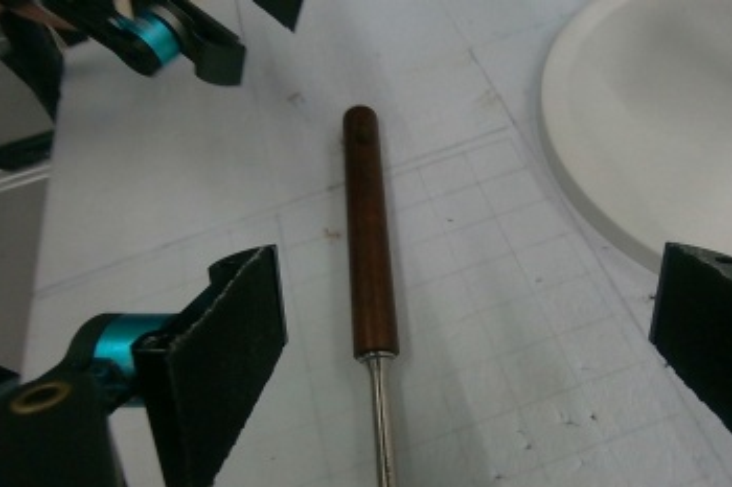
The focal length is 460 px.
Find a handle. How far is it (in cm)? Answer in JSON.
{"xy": [375, 339], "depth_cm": 16.5}
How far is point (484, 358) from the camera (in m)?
0.172
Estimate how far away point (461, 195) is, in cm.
20.9
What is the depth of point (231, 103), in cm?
26.1
